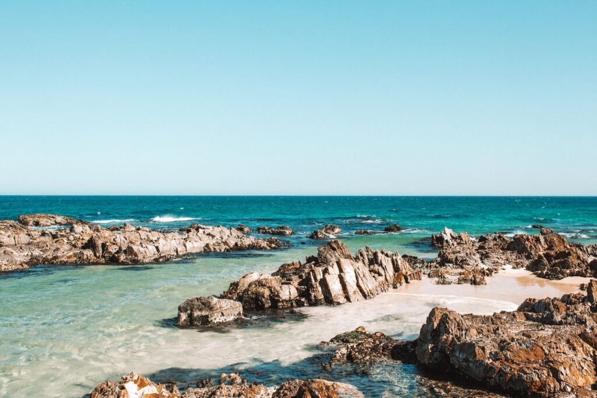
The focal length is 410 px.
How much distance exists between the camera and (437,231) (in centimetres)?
5178

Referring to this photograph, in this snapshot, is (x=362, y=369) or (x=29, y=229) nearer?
(x=362, y=369)

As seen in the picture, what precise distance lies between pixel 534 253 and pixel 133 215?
67670mm

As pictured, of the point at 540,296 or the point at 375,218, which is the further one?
the point at 375,218

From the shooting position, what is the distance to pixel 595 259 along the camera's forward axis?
2250cm

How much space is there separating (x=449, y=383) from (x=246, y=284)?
10.2 meters

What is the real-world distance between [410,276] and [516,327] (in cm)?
1187

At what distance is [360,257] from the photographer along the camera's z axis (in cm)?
2156

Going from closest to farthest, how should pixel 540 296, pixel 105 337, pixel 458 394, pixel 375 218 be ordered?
pixel 458 394 < pixel 105 337 < pixel 540 296 < pixel 375 218

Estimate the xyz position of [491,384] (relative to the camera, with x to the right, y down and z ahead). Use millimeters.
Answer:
(3990, 3827, 8477)

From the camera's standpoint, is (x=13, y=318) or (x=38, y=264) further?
(x=38, y=264)

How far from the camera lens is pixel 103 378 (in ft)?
33.9

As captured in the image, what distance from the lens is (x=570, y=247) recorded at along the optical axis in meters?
26.8

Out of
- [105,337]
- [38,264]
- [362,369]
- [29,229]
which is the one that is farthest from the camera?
[29,229]

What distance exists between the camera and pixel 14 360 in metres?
11.4

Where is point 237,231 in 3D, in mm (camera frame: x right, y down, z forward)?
(-5685, 3046, 38312)

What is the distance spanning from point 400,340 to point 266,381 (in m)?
4.79

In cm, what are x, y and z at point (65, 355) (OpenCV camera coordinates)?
(-666, 448, 1174)

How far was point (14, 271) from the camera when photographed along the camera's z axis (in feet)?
79.1

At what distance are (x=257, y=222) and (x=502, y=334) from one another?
5455 centimetres

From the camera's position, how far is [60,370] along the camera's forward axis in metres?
10.8

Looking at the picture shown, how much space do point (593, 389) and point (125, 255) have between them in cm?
2661

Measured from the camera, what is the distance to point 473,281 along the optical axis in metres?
20.5
